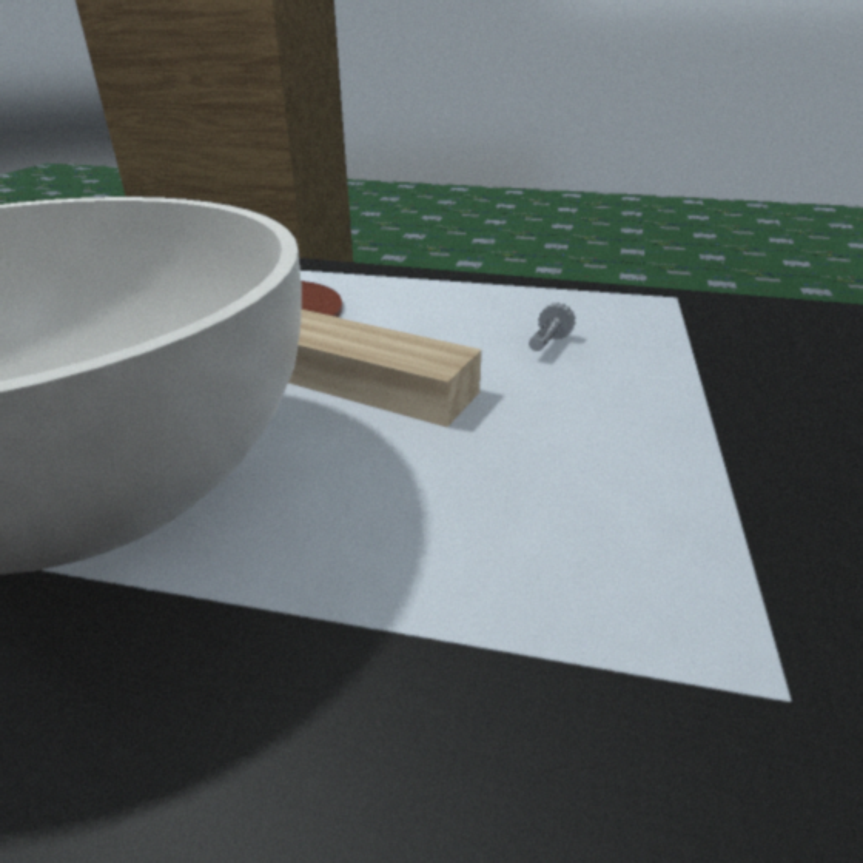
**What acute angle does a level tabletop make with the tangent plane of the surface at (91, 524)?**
Around 64°.

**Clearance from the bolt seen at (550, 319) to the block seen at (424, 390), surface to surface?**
Around 4.1 cm.

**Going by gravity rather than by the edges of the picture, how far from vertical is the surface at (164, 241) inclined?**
Around 6°.

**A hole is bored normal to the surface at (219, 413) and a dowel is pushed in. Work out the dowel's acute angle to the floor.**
Around 12°.

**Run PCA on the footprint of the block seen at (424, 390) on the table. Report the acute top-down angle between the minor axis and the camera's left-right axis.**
Around 62°.

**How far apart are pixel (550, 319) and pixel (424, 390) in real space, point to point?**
Around 10.1 cm.

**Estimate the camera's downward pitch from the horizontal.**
Around 33°.

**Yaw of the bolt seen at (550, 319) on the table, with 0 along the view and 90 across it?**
Around 28°.

